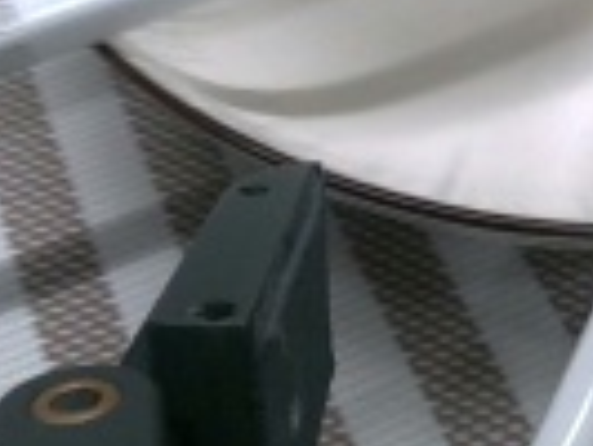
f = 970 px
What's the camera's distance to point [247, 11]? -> 0.156 m
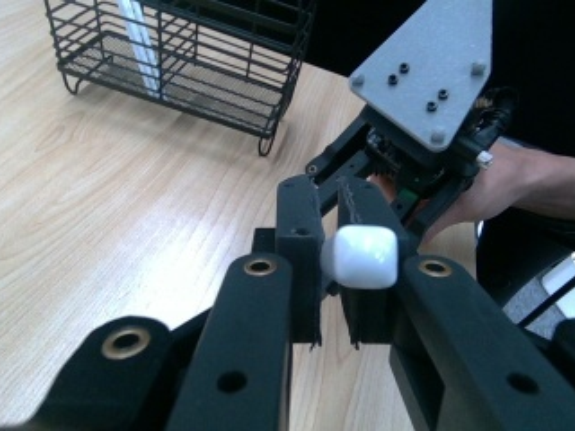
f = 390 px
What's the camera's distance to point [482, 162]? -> 0.201 m
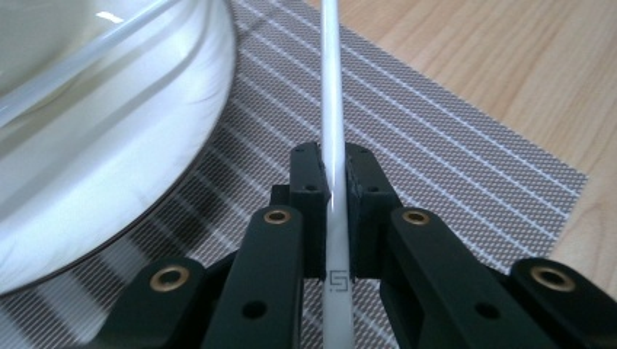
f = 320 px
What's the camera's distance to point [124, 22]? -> 0.155 m
